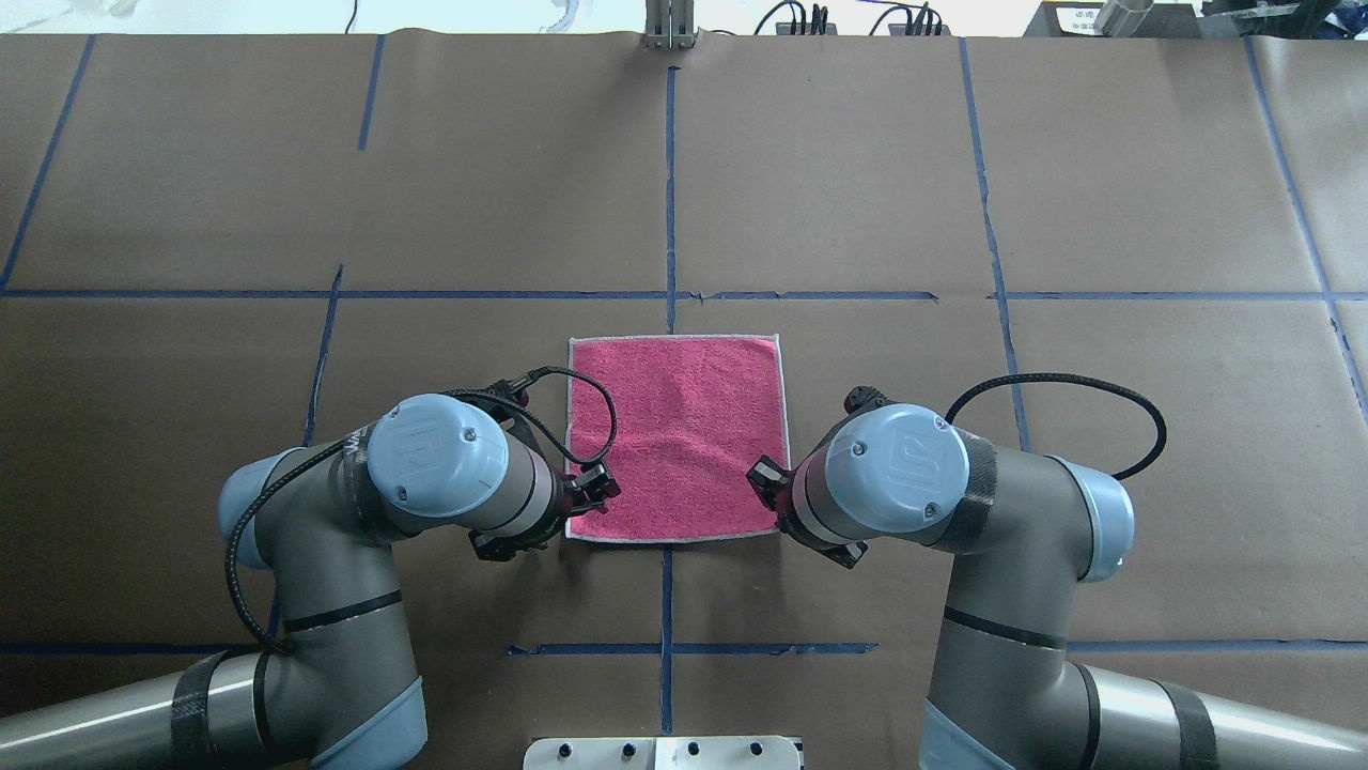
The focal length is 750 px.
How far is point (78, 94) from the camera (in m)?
0.989
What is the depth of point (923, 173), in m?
0.965
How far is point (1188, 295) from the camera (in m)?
0.899
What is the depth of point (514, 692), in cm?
74.0
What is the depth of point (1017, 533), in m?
0.464
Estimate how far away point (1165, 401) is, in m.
0.848
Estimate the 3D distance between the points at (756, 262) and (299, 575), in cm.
61.5
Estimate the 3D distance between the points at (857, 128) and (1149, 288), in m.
0.409
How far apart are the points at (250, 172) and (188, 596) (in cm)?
52.2
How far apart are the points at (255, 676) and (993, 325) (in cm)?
80.3
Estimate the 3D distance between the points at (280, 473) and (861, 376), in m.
0.600
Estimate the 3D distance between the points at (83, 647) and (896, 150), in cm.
107.0
